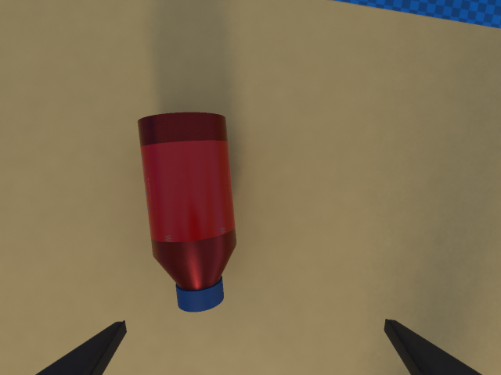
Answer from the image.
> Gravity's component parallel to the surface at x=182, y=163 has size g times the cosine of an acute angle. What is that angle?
85 deg
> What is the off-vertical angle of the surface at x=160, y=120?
74 deg
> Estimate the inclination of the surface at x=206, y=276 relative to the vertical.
52 deg
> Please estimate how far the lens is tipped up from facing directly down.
5 deg
